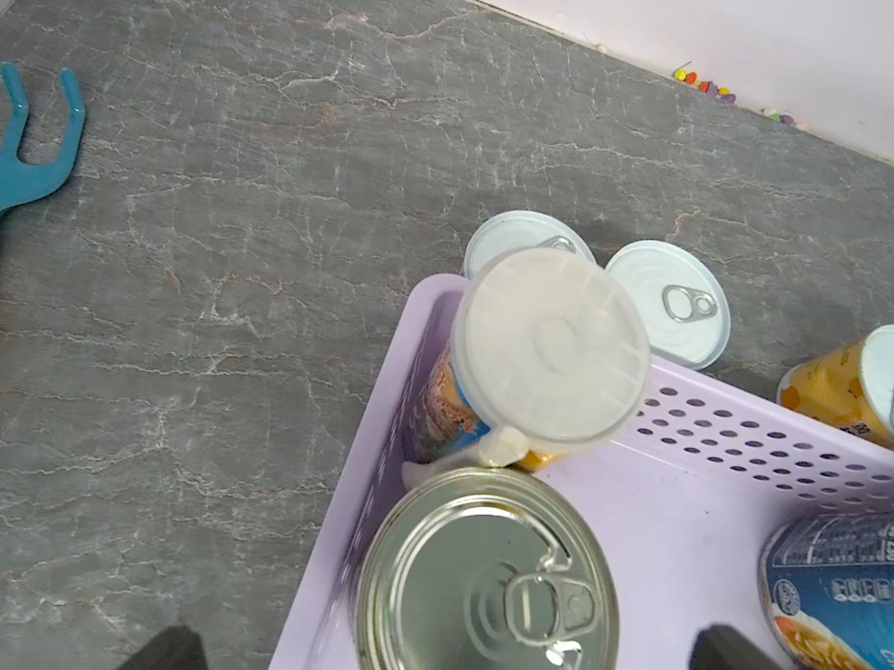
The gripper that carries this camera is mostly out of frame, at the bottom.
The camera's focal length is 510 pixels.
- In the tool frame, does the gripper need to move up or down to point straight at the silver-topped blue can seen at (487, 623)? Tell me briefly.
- Move the gripper down.
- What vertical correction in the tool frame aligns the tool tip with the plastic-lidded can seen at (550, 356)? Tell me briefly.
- Target offset 0.7 in up.
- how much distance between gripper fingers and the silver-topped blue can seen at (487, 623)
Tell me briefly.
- 2.3 in, roughly.
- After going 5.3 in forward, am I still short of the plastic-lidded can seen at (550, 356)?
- nope
